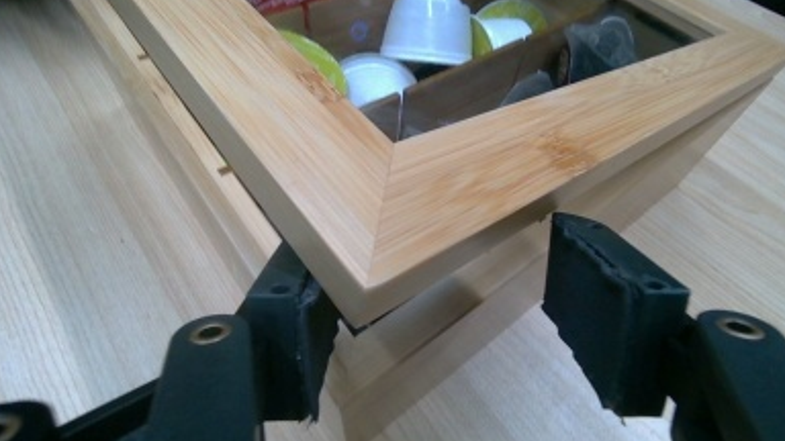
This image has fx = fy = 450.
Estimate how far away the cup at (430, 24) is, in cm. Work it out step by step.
Actual span ≈ 3.8 cm
Opposite edges: (389, 21), (469, 28)
Span in pixels = √((469 − 389)² + (28 − 21)²) = 80 px
Distance from the camera = focal length × actual span ÷ span in pixels = 450 × 3.8 ÷ 80 = 21.4 cm
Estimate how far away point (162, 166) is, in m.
0.230
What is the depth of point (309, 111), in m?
0.092
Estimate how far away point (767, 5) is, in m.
1.699
